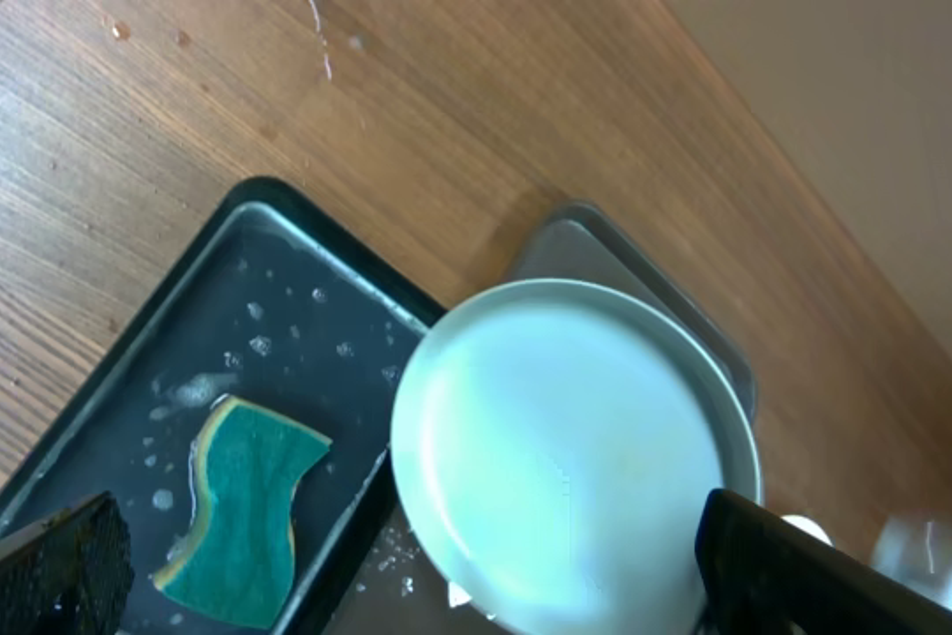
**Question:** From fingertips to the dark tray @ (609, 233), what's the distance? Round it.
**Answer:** about 0.42 meters

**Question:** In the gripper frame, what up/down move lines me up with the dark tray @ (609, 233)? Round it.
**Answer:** down by 0.07 meters

